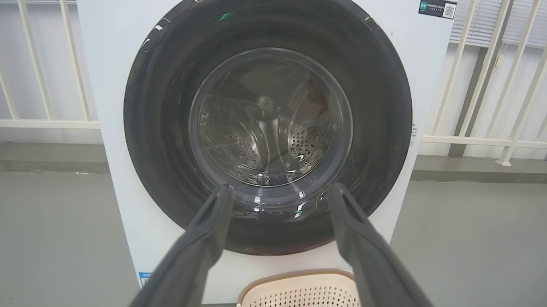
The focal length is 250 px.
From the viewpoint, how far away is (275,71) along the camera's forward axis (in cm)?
44.0

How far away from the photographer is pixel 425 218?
3.632 ft

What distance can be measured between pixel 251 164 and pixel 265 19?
0.264m

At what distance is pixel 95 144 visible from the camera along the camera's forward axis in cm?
131.8

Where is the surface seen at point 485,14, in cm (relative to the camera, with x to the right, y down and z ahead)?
(112.4, -74.3, 126.2)

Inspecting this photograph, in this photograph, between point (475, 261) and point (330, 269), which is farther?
point (475, 261)

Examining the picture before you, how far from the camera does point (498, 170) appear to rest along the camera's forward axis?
59.35 inches

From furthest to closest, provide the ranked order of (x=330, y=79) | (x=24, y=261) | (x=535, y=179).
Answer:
1. (x=535, y=179)
2. (x=24, y=261)
3. (x=330, y=79)

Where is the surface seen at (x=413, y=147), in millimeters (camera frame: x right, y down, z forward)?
(273, -11, 469)

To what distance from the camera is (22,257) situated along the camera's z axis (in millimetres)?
664

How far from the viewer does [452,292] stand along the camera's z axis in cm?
71.5

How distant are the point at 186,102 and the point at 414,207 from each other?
3.894ft

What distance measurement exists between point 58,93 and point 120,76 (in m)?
1.081

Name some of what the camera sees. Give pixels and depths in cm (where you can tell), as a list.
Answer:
- raised kerb (485, 170): 150.1 cm
- door (159, 126)

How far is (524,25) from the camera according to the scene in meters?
1.285

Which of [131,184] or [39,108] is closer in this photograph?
[131,184]

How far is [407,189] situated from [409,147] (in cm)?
103.3

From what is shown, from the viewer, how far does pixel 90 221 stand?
0.834m
